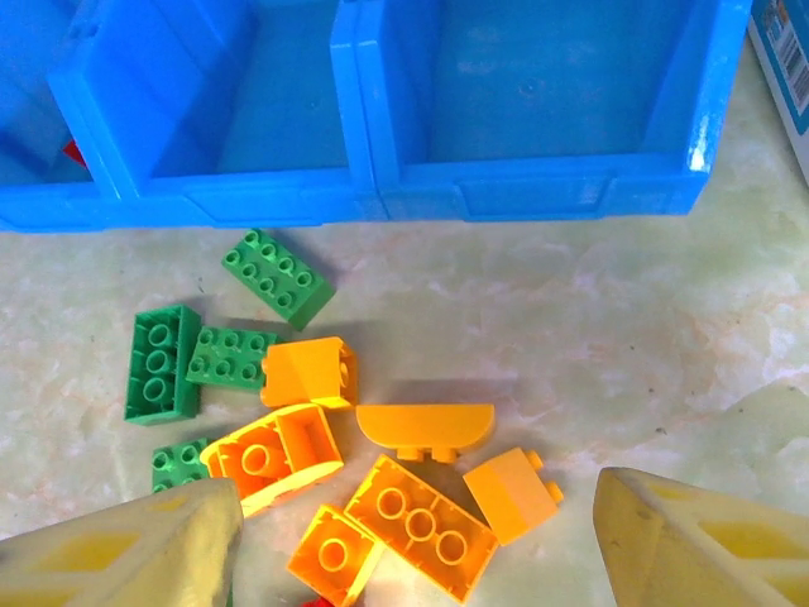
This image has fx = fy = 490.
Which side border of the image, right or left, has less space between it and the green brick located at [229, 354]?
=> left
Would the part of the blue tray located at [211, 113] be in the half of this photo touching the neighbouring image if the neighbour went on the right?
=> no
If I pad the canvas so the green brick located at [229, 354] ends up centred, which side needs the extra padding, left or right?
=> left
